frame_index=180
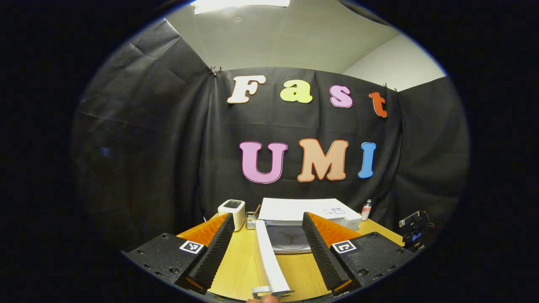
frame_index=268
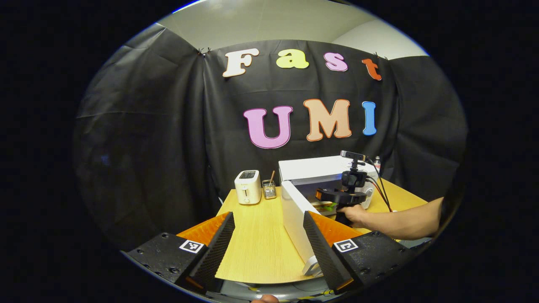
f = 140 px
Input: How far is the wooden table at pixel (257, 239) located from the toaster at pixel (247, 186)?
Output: Just about 12.0 inches.
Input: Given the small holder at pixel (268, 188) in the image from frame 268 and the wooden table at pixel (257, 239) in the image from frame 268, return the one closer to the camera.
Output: The wooden table is nearer.
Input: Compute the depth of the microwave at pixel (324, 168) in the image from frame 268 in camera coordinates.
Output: Roughly 19.5 inches.
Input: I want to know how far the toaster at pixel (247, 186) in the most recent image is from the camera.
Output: Depth: 25.2 inches.
